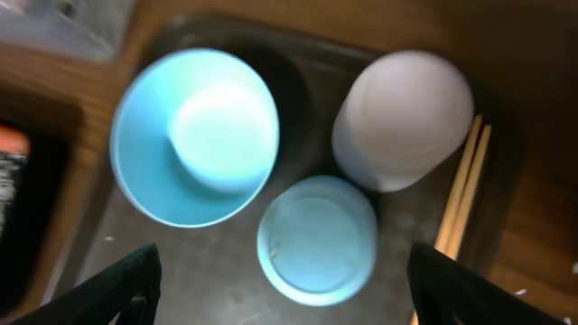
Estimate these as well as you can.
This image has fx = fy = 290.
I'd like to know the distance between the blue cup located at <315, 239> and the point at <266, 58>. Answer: About 17 centimetres
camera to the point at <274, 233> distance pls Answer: About 14 centimetres
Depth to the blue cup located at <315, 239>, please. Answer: About 14 centimetres
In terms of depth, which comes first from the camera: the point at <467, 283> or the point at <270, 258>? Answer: The point at <467, 283>
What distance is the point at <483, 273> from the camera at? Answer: About 20 centimetres
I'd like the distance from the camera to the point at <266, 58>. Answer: About 24 centimetres
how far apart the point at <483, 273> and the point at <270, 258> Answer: About 15 centimetres
